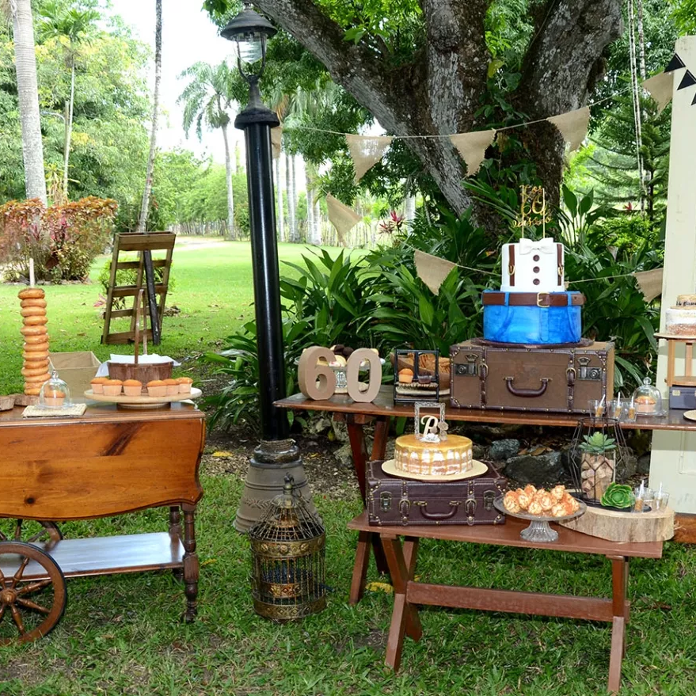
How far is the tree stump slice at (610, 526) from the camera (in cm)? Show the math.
Endpoints: (559, 523), (674, 524)
True span ≈ 39.7 cm
Apparent span = sqrt((674 - 559)^2 + (524 - 523)^2) = 115 px
Focal length ≈ 840 px
Distance from the camera = focal length * true span / apparent span = 840 * 39.7 / 115 = 290.0 cm
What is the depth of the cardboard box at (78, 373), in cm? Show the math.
Endpoints: (49, 363), (101, 363)
True span ≈ 27.3 cm
Apparent span = 101 - 49 = 52 px
Distance from the camera = focal length * true span / apparent span = 840 * 27.3 / 52 = 441.0 cm
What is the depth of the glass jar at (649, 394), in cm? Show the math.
Endpoints: (648, 377), (648, 416)
True span ≈ 15.5 cm
Apparent span = 416 - 377 = 39 px
Distance from the camera = focal length * true span / apparent span = 840 * 15.5 / 39 = 333.8 cm
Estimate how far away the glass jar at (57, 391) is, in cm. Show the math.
Endpoints: (53, 369), (53, 408)
True span ≈ 15.5 cm
Apparent span = 408 - 369 = 39 px
Distance from the camera = focal length * true span / apparent span = 840 * 15.5 / 39 = 333.8 cm
